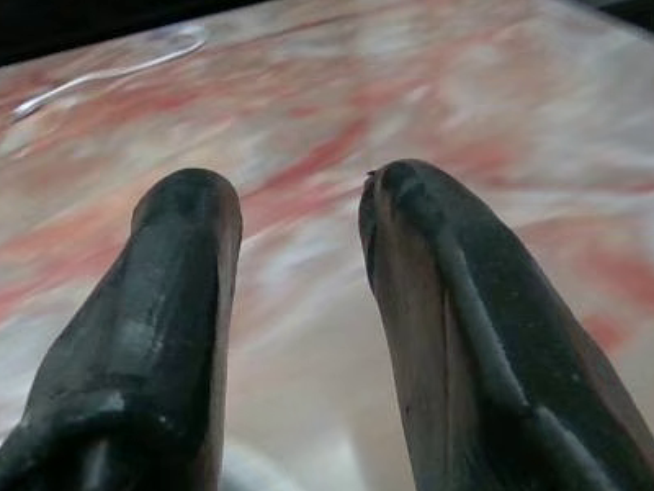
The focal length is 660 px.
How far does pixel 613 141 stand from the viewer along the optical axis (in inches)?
14.46

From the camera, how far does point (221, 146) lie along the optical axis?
44.5 centimetres

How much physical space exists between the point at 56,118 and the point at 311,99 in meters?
0.233

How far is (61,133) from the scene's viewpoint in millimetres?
527

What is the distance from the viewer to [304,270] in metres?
0.310

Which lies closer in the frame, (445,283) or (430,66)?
(445,283)

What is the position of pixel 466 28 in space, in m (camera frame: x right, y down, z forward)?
(0.117, -0.182, 0.567)

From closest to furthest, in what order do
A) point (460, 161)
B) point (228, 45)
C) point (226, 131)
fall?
1. point (460, 161)
2. point (226, 131)
3. point (228, 45)

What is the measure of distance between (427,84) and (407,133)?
8.0 cm

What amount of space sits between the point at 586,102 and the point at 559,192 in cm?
10.8

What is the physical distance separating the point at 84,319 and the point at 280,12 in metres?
0.698

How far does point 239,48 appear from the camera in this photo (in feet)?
2.104

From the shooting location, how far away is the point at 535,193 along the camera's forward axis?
336 mm

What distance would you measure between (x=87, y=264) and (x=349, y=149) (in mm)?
170

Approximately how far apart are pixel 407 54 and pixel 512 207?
24.7 cm

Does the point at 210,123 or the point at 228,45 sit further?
the point at 228,45

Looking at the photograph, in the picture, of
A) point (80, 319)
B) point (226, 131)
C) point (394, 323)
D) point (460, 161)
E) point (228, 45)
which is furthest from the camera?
point (228, 45)

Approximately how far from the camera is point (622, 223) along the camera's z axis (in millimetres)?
305

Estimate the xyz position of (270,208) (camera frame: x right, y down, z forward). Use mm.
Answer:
(-32, -20, 366)

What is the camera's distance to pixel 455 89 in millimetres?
467

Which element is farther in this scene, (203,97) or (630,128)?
(203,97)

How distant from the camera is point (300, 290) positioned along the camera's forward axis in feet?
0.970

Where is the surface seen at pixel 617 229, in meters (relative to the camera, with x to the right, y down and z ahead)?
(0.128, -0.007, 0.303)
